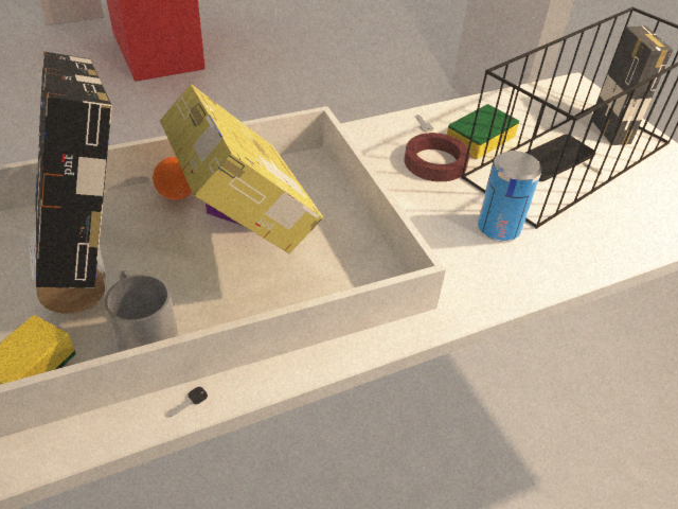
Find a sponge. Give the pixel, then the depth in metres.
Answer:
[482,129], 1.107 metres

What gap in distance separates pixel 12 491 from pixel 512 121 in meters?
0.929

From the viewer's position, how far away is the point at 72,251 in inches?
25.15

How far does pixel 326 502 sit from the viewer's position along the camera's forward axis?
1521mm

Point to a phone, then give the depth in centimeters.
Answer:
(553, 153), 111.4 centimeters

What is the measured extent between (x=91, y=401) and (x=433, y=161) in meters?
0.664

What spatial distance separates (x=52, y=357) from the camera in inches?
28.89

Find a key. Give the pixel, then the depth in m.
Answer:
(192, 398), 0.736 m

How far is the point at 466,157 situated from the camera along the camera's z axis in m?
1.033

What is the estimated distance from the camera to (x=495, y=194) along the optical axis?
0.909m

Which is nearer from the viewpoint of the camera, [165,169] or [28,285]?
[28,285]

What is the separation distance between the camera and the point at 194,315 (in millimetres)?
824

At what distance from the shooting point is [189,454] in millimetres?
1588

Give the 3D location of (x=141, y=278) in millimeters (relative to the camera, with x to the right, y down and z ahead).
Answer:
(-237, 29, 767)

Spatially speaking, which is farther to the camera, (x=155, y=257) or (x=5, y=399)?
(x=155, y=257)

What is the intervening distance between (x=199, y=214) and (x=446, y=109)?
528 mm

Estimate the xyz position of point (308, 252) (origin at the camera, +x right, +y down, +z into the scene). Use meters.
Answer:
(-0.043, -0.002, 0.916)

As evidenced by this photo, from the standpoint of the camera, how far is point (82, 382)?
683 millimetres

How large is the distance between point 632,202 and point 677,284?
1.242 metres
